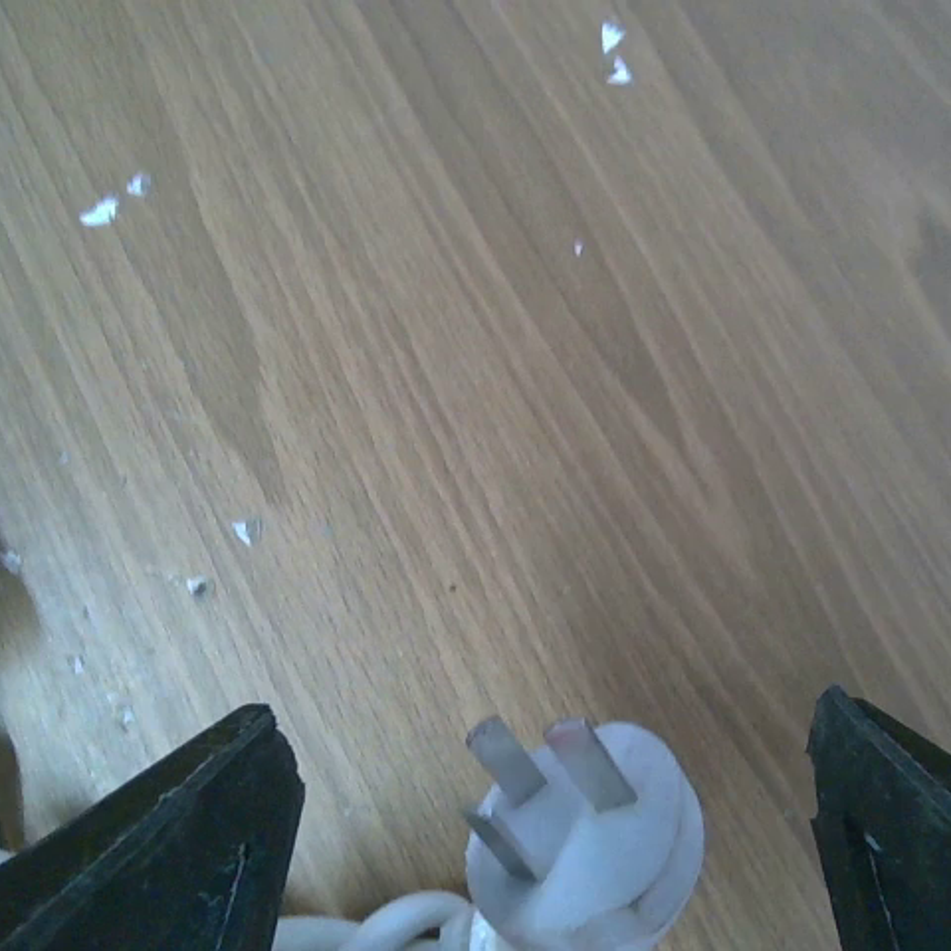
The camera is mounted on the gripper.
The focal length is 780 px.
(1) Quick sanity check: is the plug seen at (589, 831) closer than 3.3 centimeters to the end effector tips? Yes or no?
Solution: yes
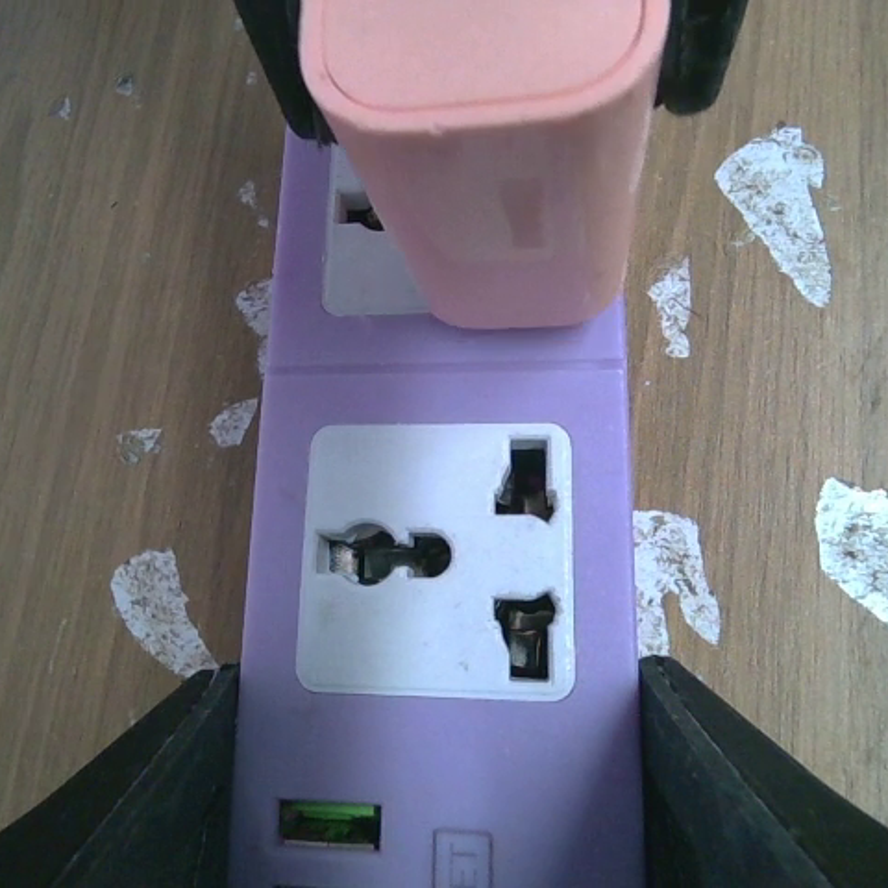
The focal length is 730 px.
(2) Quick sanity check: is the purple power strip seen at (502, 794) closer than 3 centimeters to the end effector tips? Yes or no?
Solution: yes
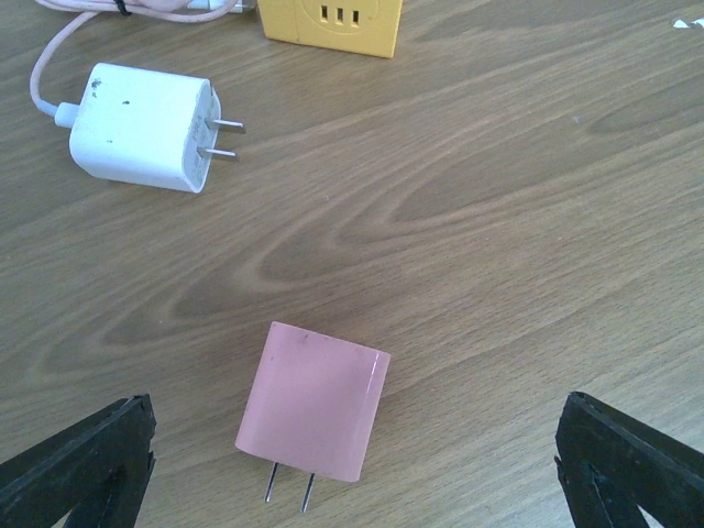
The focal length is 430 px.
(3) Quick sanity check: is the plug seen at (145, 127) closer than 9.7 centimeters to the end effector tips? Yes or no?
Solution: no
